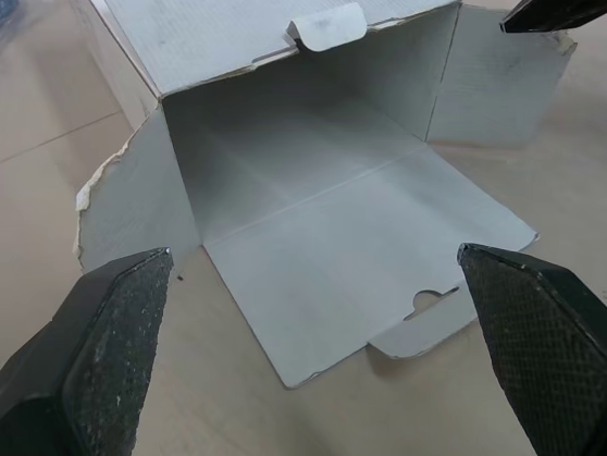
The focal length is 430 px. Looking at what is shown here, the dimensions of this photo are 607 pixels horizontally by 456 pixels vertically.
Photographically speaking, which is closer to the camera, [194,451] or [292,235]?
[194,451]

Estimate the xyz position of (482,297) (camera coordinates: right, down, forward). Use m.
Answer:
(0.040, 0.015, 0.095)

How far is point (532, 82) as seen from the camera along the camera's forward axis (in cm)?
24.3

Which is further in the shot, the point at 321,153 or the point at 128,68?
the point at 321,153

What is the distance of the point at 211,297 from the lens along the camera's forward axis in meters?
0.218

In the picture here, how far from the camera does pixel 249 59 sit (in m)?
0.178

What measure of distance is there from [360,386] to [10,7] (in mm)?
501

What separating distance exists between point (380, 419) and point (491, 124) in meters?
0.193

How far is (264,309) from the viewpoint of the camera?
0.692ft

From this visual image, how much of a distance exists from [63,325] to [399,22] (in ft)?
0.655

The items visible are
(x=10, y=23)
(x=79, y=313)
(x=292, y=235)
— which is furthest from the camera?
(x=10, y=23)

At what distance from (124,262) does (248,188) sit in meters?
0.184

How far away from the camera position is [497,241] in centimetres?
23.4

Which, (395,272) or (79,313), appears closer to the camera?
(79,313)

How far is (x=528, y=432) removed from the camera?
0.251 ft

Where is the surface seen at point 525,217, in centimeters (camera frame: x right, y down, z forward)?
(12.7, -0.6, 24.6)

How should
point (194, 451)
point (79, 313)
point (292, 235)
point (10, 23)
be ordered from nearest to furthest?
point (79, 313) < point (194, 451) < point (292, 235) < point (10, 23)

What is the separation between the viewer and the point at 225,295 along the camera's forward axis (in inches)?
8.59

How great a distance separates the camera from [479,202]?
10.01 inches

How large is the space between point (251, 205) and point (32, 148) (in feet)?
0.592

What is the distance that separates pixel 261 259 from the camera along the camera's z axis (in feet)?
0.760

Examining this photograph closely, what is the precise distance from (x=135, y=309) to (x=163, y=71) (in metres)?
0.123

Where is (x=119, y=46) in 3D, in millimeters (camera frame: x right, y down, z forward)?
(-79, -78, 186)
